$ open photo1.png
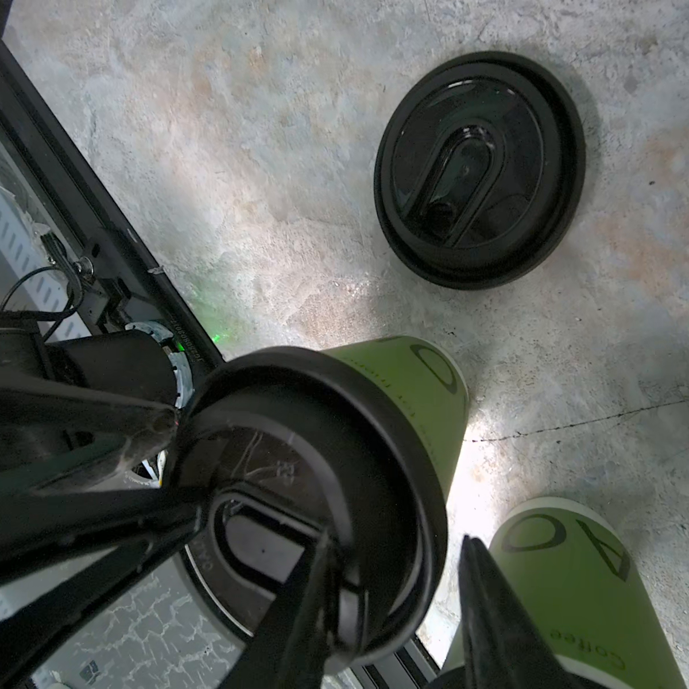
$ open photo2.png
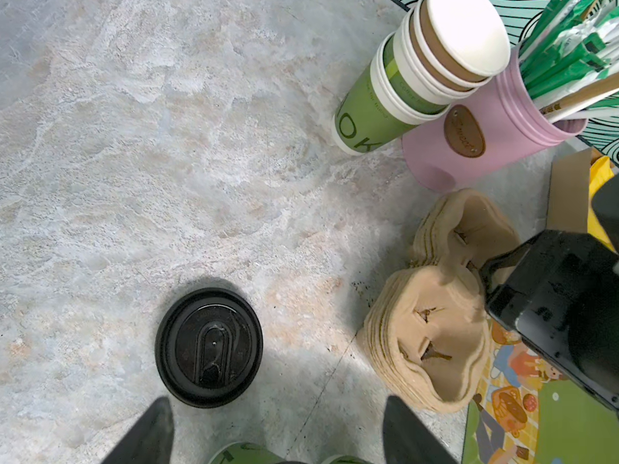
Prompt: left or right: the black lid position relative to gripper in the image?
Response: left

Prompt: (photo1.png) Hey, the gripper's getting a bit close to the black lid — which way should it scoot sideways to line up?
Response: right

